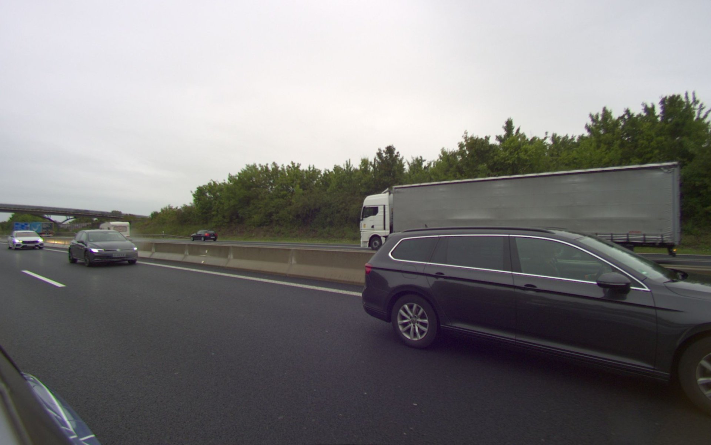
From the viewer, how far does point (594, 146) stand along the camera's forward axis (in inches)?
1064

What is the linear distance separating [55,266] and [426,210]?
59.5 ft

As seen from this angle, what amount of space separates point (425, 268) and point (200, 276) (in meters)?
8.96

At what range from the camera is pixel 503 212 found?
18838 mm

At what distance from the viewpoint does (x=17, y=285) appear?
10120 mm

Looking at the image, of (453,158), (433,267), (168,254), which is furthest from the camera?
(453,158)

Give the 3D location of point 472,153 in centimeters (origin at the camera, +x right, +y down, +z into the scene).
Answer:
(1165, -628, 3516)

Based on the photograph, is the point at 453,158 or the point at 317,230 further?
the point at 317,230

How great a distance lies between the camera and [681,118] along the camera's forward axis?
2792 centimetres

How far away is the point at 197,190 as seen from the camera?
6856 centimetres

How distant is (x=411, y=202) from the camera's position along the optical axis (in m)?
22.6

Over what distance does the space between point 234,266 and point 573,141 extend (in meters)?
34.8

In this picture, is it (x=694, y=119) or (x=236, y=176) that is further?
(x=236, y=176)

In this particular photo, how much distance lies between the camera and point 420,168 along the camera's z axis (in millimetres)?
46018

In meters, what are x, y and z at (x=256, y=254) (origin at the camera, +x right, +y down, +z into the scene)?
(-3.14, 1.09, 12.45)

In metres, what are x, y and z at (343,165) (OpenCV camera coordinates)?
(-0.84, -6.90, 46.72)

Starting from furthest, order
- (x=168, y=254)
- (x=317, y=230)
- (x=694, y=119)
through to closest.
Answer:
(x=317, y=230)
(x=694, y=119)
(x=168, y=254)

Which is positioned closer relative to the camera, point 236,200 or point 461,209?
point 461,209

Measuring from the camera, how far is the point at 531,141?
1359 inches

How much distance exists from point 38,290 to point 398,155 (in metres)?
37.2

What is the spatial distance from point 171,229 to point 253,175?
26.1 metres

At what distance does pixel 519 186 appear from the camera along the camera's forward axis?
18.3 m

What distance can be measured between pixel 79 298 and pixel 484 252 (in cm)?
832
